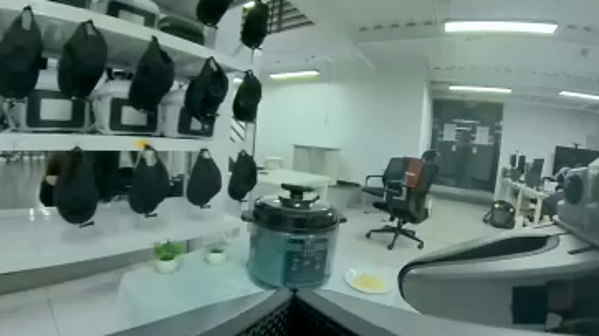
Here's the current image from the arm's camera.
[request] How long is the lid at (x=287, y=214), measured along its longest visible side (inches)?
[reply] 8.6 inches
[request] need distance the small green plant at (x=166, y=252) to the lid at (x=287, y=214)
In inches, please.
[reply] 14.3 inches
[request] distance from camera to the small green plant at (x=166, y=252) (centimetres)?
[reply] 64.6 centimetres
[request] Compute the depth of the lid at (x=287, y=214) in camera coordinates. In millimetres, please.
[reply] 618 millimetres
